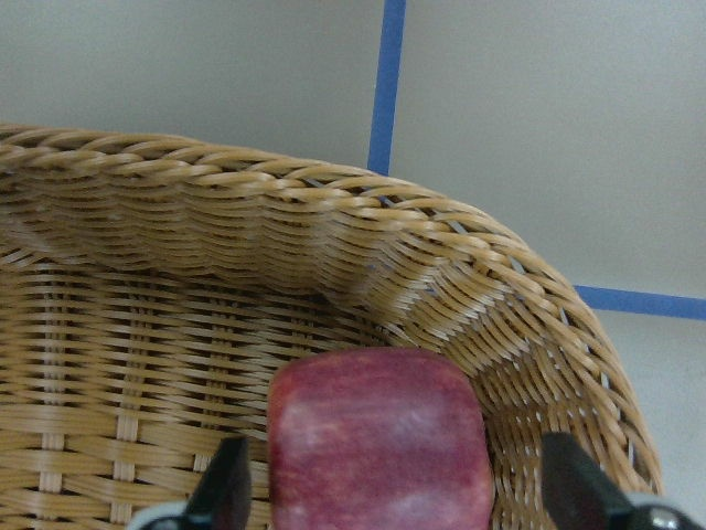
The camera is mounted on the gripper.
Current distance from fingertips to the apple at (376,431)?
0.8 cm
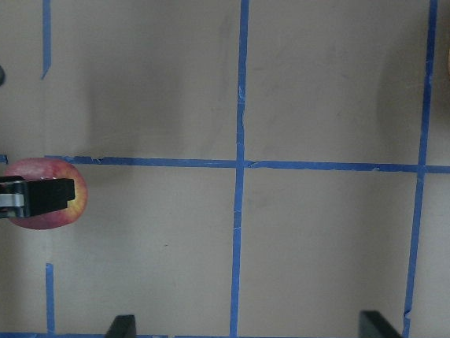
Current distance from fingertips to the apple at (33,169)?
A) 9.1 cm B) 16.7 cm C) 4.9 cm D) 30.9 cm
D
